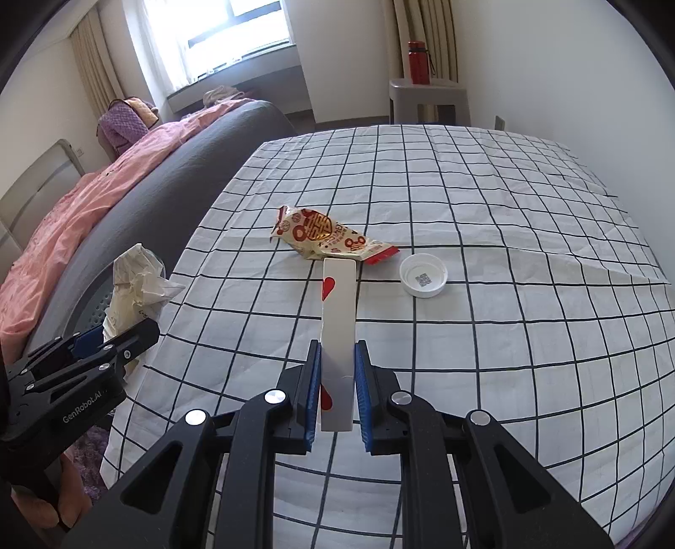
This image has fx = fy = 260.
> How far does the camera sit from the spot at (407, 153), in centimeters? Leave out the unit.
36.5
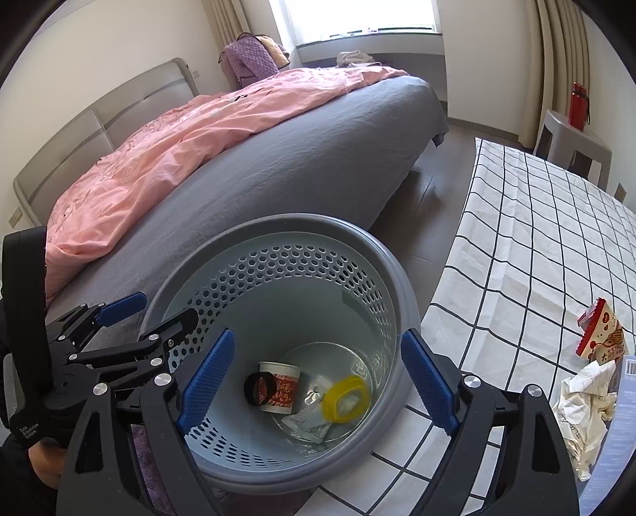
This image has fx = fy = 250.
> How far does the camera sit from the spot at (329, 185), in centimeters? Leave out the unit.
42.5
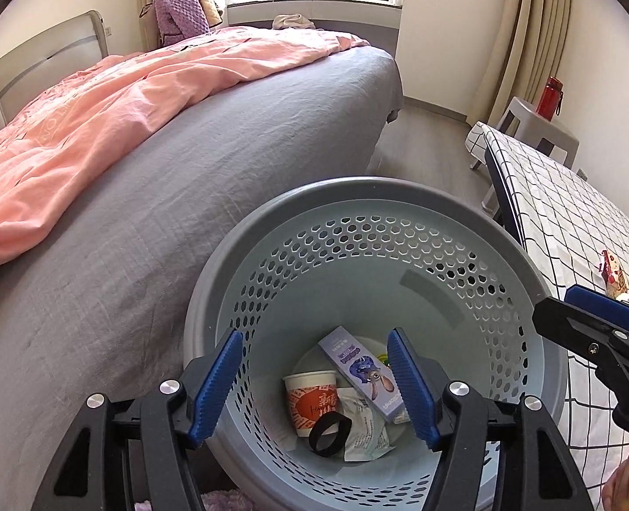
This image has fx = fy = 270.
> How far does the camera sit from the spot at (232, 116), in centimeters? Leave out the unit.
27.4
